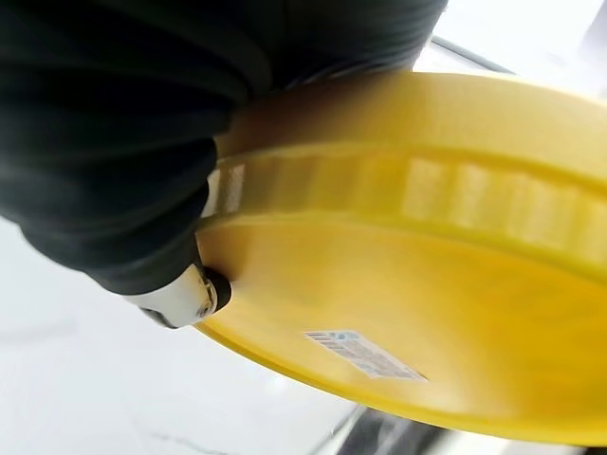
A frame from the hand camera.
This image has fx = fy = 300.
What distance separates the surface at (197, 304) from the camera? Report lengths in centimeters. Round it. roughly 10 centimeters
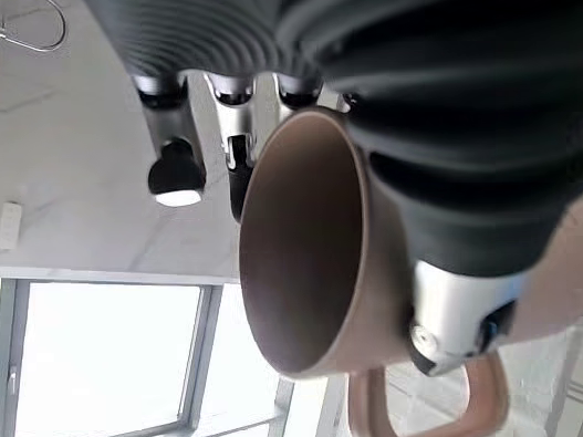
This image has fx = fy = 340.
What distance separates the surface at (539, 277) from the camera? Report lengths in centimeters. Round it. roughly 11 centimeters
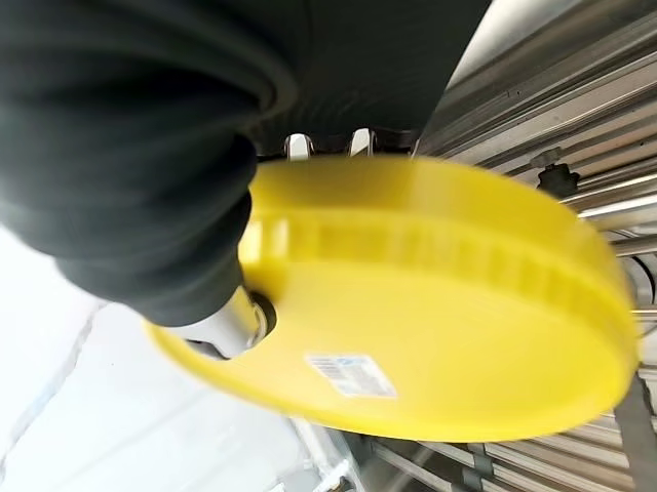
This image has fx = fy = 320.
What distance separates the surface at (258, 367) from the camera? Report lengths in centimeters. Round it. roughly 19 centimeters
